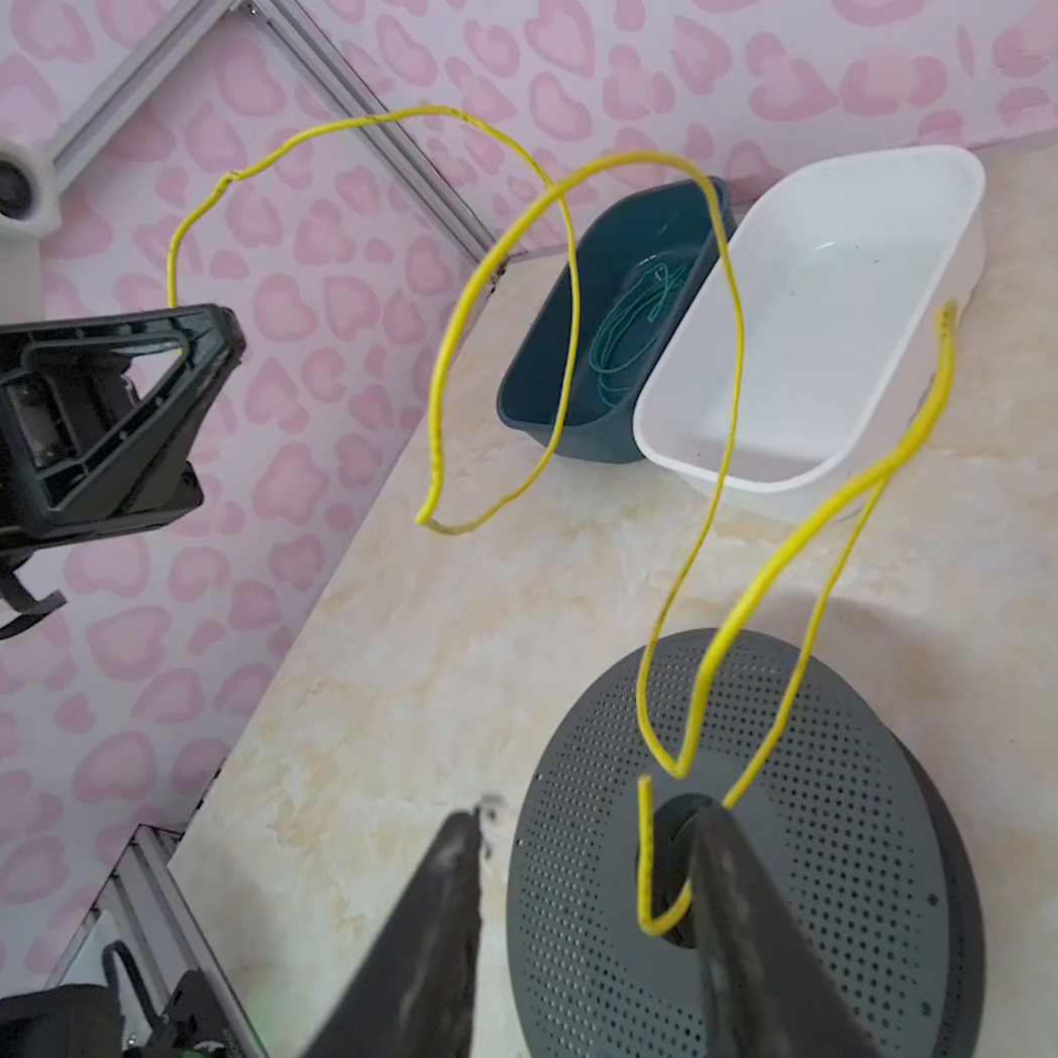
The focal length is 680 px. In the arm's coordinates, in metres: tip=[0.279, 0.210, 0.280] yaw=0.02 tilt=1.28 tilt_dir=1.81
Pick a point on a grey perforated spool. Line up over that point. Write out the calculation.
Grey perforated spool: pixel (845, 821)
Going straight down, the gripper lands at: (953, 1002)
Gap right in the image ≈ -0.020 m
Gap up in the image ≈ 0.054 m
Image right, in the arm's axes = (cos(yaw), sin(yaw)) = (cos(0.02), sin(0.02)) = (1.000, 0.020)
Image up, in the arm's axes = (-sin(yaw), cos(yaw)) = (-0.020, 1.000)
Move = gap right · image right + gap up · image up = -0.020 · (1.000, 0.020) + 0.054 · (-0.020, 1.000) = (-0.021, 0.054) m
Goal = tip + move = (0.279, 0.210) + (-0.021, 0.054) = (0.258, 0.264) m
Length of the move = √((-0.021)² + 0.054²) = 0.058 m
Lined up before moving (within 0.02 m)? 0.058 ≥ 0.02, so no
